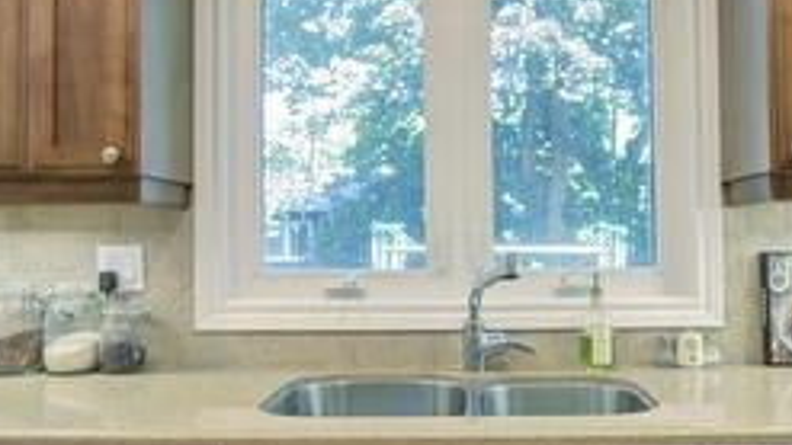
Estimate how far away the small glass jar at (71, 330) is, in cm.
197.8
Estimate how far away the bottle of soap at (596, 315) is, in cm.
199.5
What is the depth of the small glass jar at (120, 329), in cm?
196.7
